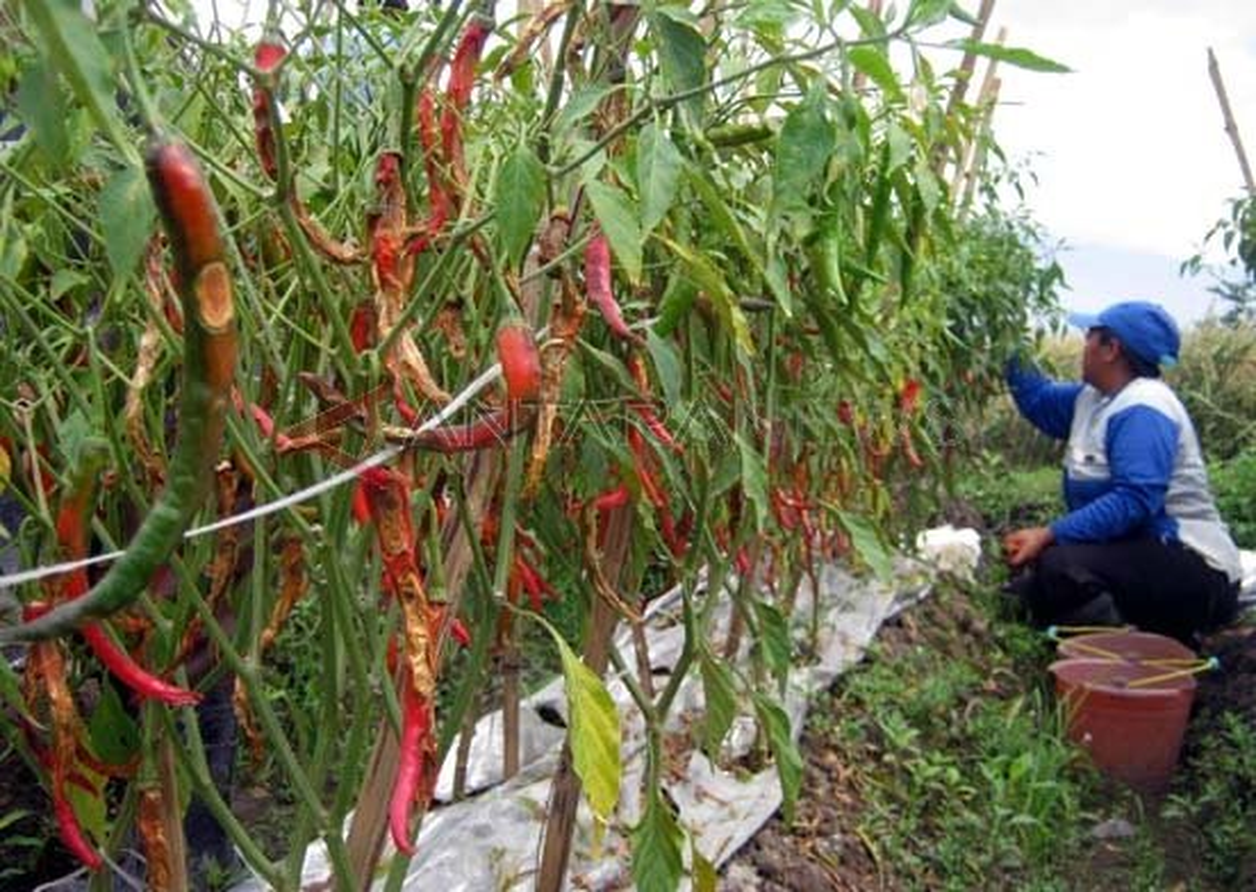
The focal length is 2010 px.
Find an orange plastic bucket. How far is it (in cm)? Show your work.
Location: (1125, 717)
Edge pixels: (1056, 661), (1175, 761)
Apparent size = √((1175 - 1056)² + (761 - 661)²) = 155 px
Physical size ≈ 34.6 cm
Distance from the camera = focal length · physical size / apparent size = 2010 · 34.6 / 155 = 448.7 cm
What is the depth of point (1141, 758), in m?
4.49
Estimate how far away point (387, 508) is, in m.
2.07
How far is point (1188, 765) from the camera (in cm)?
454.9
